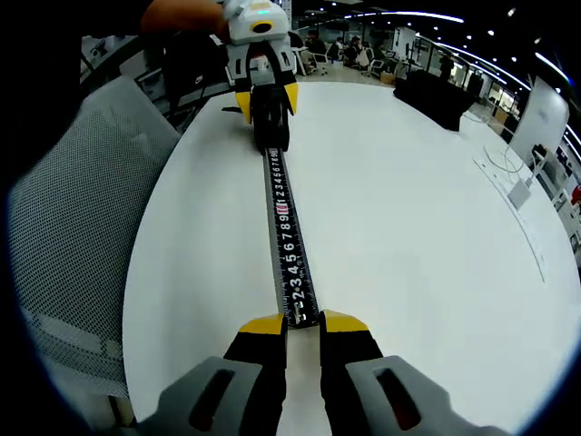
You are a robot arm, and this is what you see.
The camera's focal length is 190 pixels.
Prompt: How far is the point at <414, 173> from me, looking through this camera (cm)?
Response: About 22.2 centimeters

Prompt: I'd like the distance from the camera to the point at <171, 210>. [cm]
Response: About 19.2 centimeters

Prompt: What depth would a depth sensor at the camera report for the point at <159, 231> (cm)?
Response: About 17.6 centimeters

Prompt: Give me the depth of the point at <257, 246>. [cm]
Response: About 16.5 centimeters

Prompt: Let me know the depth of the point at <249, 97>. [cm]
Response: About 21.1 centimeters

